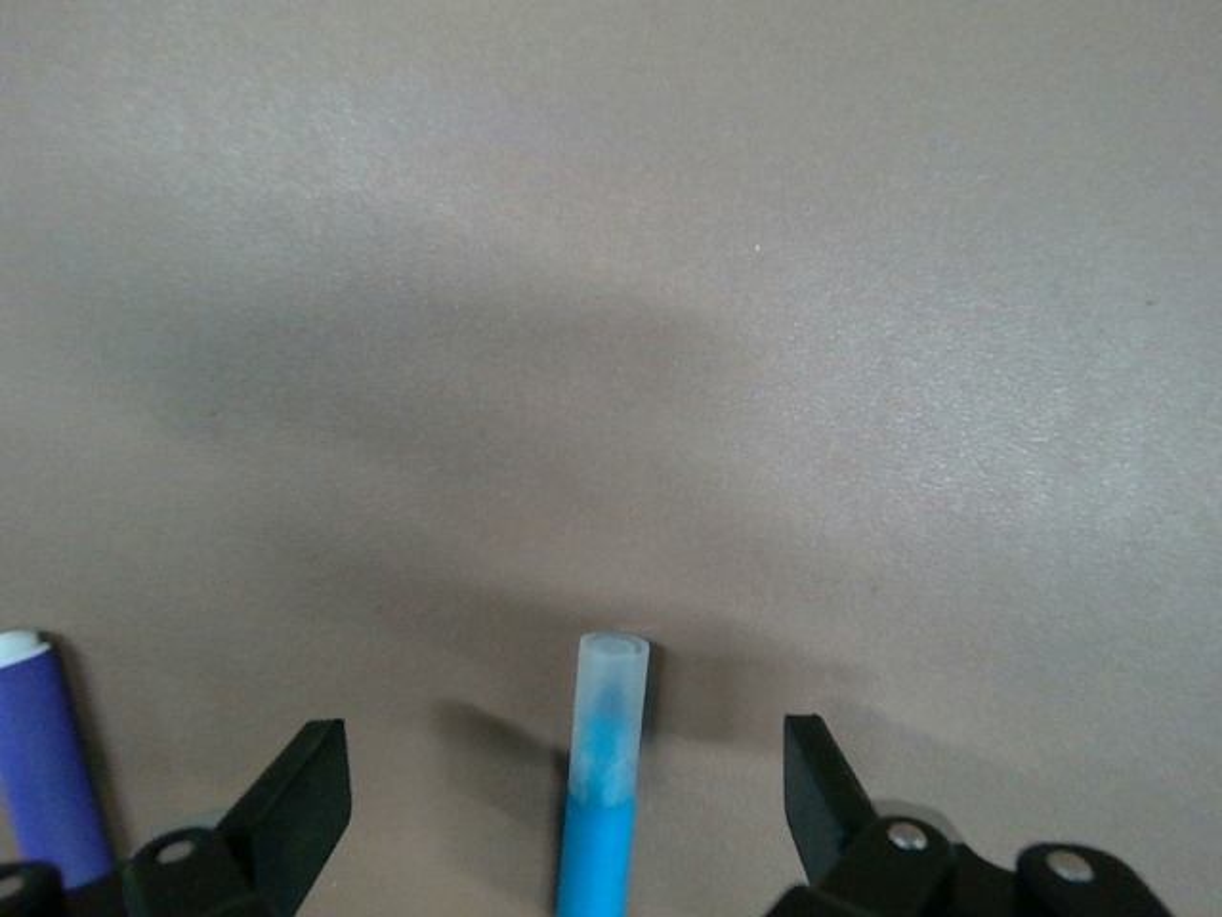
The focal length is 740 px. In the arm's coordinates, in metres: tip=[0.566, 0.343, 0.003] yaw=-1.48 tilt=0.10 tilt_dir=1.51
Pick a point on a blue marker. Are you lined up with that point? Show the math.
Blue marker: pixel (606, 824)
Going straight down, the gripper lands at: (566, 730)
Gap right in the picture: about 0.009 m
Gap up in the picture: about -0.019 m
Picture right, in the arm's axes = (cos(yaw), sin(yaw)) = (cos(-1.48), sin(-1.48)) = (0.091, -0.996)
Picture up, in the arm's axes = (-sin(yaw), cos(yaw)) = (0.996, 0.091)
Move = gap right * picture right + gap up * picture up = 0.009 * (0.091, -0.996) + (-0.019) * (0.996, 0.091) = (-0.018, -0.011) m
New position = tip + move = (0.566, 0.343) + (-0.018, -0.011) = (0.548, 0.332) m
Distance to move = sqrt((-0.018)^2 + (-0.011)^2) = 0.021 m
Lined up (within 0.02 m)? 0.021 >= 0.02, so no
